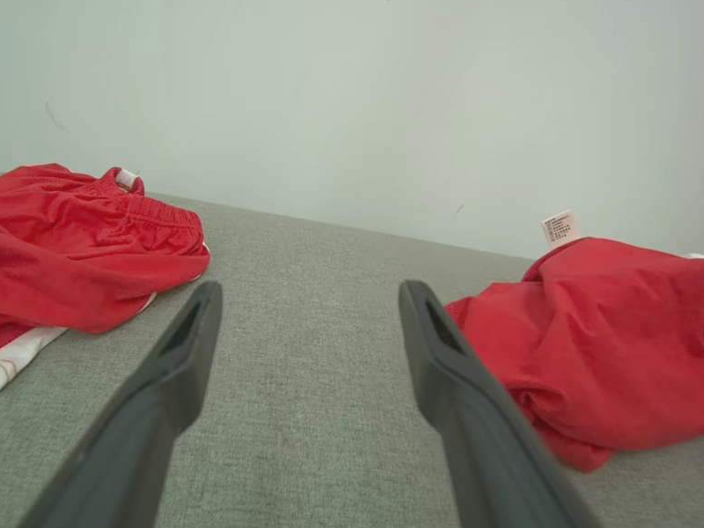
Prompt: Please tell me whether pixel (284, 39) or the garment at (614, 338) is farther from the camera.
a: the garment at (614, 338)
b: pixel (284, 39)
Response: b

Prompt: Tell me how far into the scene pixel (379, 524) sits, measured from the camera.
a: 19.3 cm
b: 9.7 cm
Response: a

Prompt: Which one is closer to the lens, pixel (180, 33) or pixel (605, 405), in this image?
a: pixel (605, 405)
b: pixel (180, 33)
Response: a

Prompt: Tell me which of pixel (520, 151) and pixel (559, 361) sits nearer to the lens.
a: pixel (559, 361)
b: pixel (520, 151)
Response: a

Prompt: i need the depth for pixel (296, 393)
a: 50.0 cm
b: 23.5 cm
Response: b

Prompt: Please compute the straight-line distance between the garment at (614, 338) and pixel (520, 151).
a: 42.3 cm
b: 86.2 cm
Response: a

